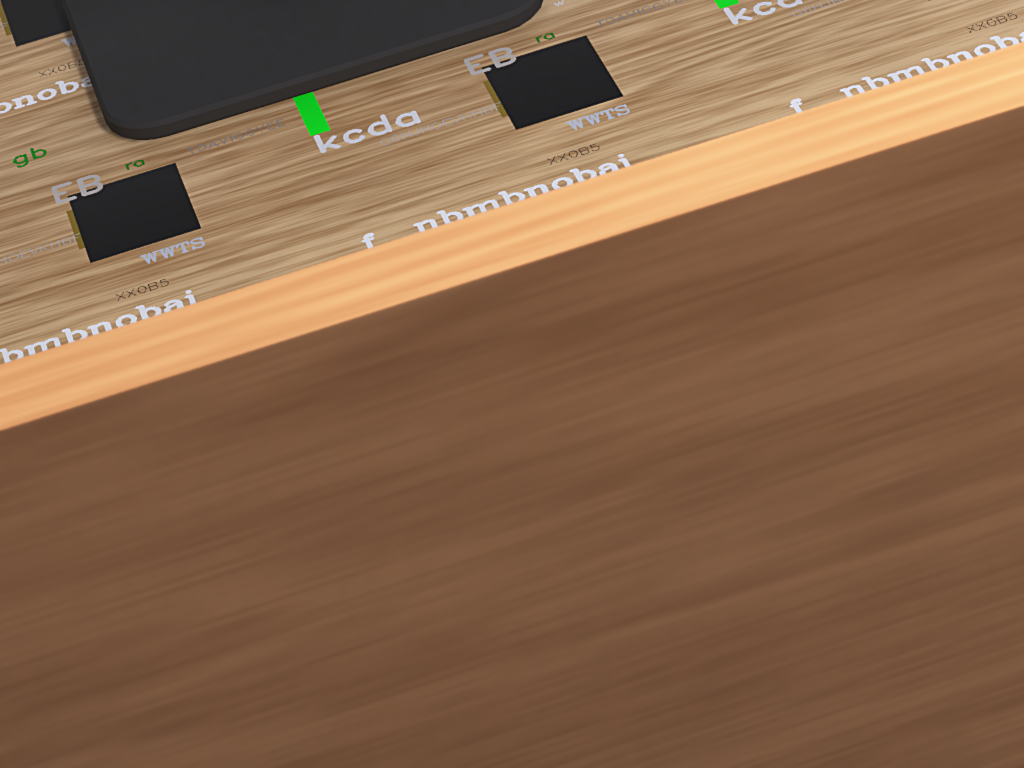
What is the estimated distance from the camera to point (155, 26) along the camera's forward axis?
5.562ft

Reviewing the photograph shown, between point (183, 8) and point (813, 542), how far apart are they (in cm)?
104.9

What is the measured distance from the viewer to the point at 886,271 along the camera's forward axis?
0.668m

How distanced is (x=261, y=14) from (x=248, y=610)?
1042 millimetres

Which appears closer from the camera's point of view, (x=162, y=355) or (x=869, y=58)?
(x=162, y=355)

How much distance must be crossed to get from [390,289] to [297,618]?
7.4 cm

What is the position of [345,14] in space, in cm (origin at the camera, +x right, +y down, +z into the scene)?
(-8.1, -17.9, 167.3)

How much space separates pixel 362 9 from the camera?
5.492 ft

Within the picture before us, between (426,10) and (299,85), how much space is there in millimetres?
76

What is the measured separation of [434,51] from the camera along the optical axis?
5.403ft

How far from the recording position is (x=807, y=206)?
25.75 inches

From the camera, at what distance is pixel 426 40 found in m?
1.643

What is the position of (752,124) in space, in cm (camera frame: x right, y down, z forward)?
(10.8, -11.7, 155.7)

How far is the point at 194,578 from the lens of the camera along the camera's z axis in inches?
26.10

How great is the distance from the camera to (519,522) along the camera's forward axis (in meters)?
0.678

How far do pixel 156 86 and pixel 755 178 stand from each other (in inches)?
40.49

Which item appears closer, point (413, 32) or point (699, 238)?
point (699, 238)

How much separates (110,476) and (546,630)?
0.102 meters

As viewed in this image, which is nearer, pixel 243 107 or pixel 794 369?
pixel 794 369

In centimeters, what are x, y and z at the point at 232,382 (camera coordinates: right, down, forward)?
(-5.2, 0.0, 64.0)

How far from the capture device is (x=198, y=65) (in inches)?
65.35
